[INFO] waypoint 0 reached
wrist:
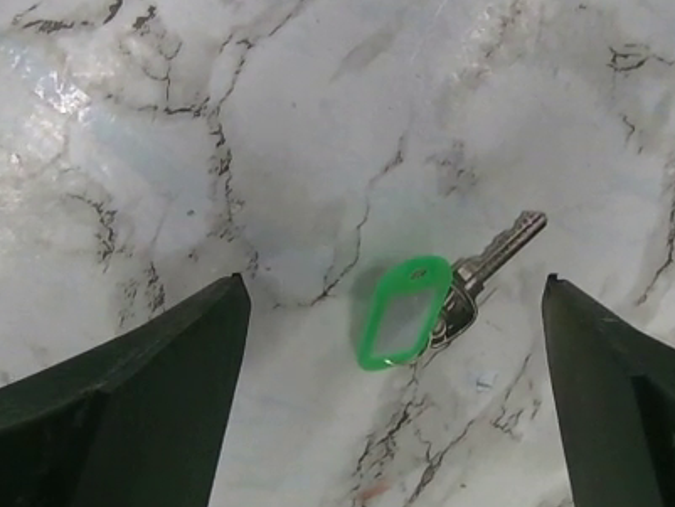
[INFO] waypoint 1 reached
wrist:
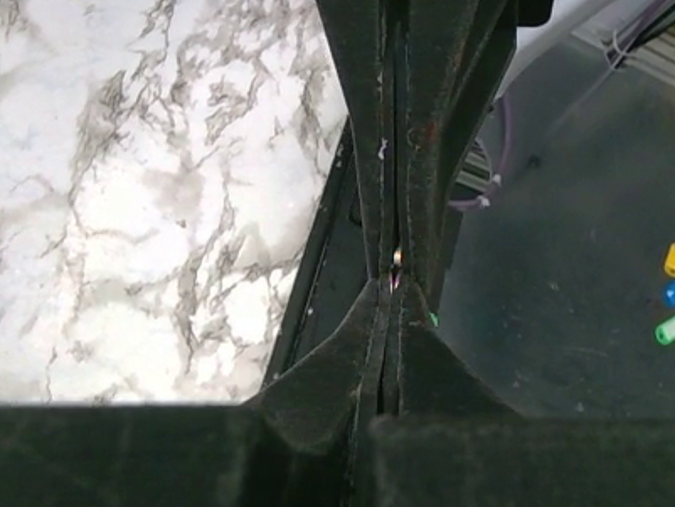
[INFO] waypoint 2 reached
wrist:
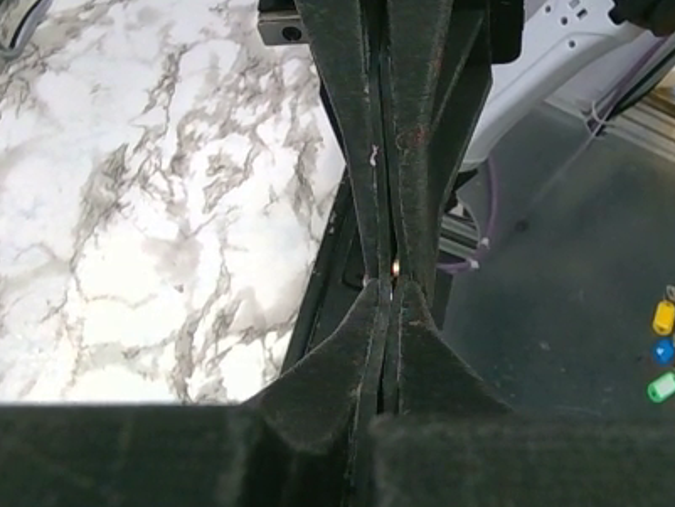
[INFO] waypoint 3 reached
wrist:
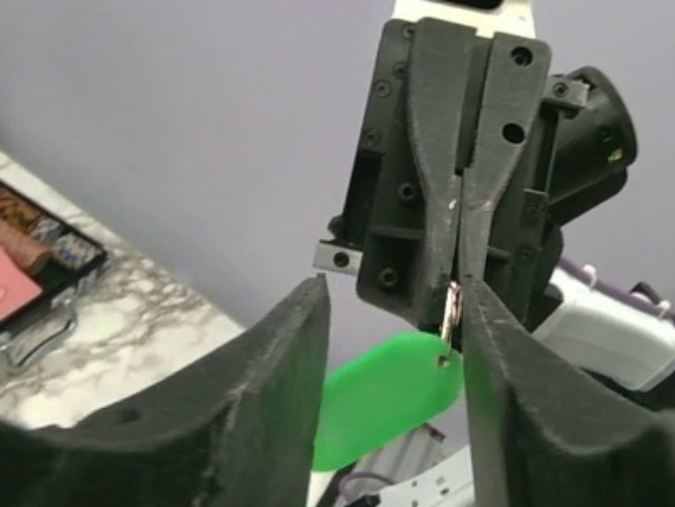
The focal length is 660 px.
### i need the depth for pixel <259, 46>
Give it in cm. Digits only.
81

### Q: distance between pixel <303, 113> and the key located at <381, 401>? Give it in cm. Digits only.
70

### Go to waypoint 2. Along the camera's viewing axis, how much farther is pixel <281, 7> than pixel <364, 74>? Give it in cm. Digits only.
6

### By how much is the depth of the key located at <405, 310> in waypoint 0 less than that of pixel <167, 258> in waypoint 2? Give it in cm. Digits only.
43

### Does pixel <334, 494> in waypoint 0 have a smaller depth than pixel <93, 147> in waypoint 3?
Yes.

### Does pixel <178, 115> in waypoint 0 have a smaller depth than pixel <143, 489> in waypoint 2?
No.

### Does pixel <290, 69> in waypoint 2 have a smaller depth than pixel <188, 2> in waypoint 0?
No.

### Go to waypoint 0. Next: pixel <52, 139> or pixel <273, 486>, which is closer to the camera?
pixel <52, 139>

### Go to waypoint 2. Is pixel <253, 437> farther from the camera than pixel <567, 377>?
No.

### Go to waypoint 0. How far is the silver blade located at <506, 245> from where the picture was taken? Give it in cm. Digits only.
20

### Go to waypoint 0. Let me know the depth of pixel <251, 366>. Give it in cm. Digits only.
20

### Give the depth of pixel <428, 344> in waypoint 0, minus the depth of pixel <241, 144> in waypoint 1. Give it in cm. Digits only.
-43

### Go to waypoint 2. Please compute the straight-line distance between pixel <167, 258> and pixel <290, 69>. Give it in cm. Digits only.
27

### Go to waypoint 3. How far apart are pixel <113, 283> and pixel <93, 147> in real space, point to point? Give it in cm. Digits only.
22

